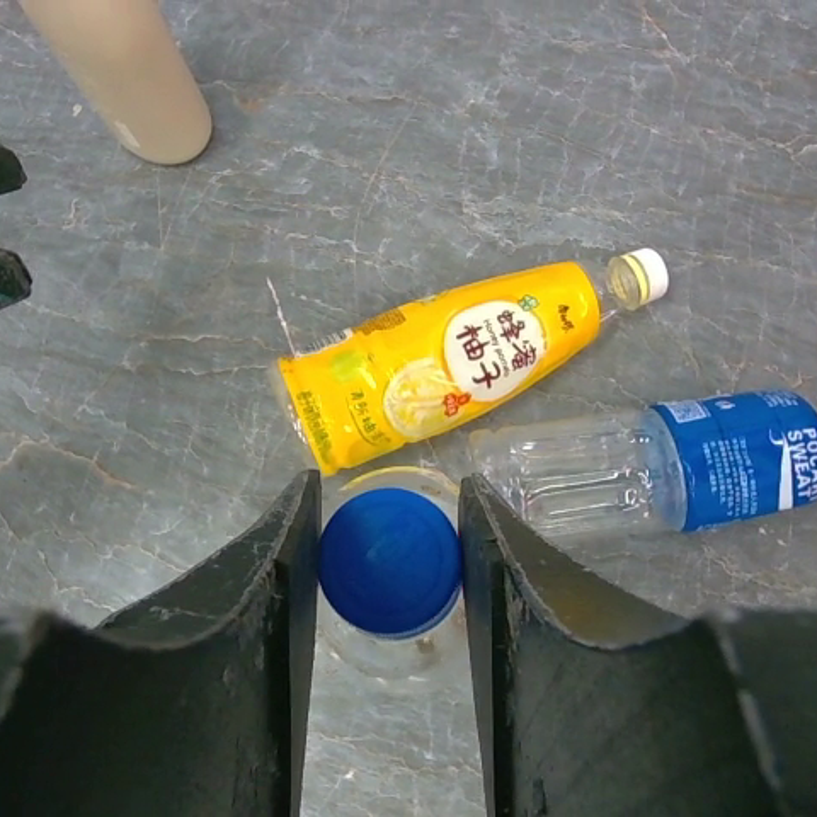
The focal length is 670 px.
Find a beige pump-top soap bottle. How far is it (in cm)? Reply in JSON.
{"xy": [114, 46], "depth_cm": 35.2}
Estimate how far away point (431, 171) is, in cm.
42.9
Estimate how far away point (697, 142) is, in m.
0.419
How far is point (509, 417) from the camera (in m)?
0.380
